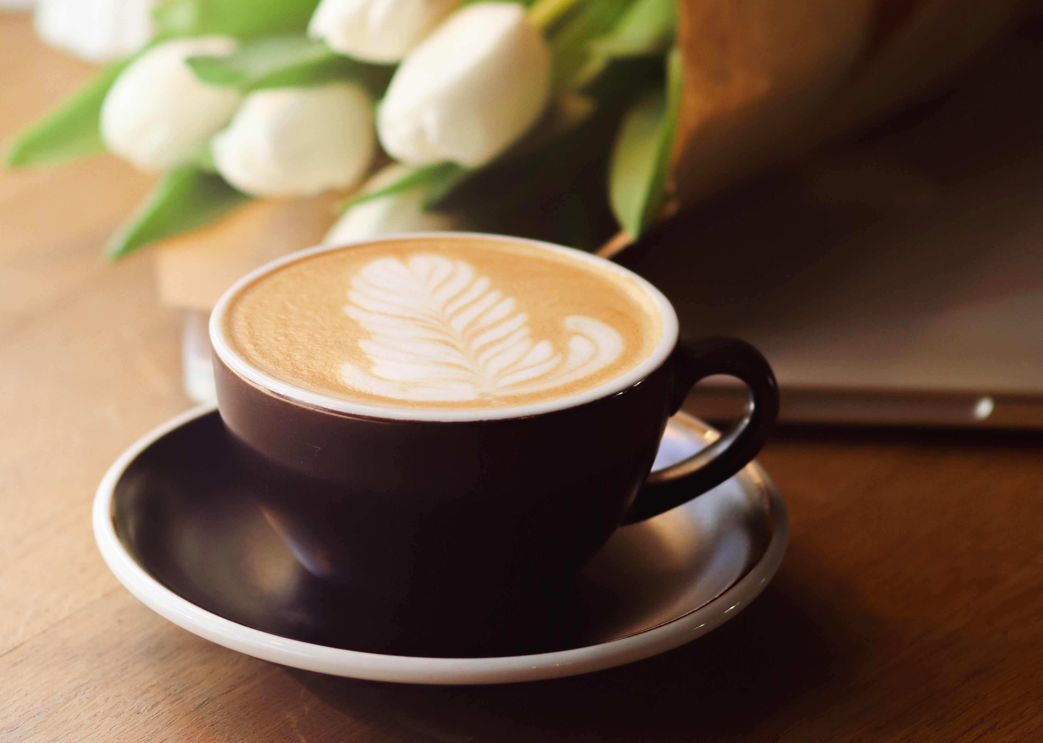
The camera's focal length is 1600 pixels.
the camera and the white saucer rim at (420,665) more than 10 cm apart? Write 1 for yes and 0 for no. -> 1
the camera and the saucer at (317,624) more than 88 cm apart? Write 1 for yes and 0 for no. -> 0
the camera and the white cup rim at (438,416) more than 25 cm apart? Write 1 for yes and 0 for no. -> 1
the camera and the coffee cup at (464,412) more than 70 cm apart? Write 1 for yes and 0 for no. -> 0
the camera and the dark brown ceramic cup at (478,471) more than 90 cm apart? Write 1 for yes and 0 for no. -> 0
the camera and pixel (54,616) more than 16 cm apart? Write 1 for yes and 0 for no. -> 1
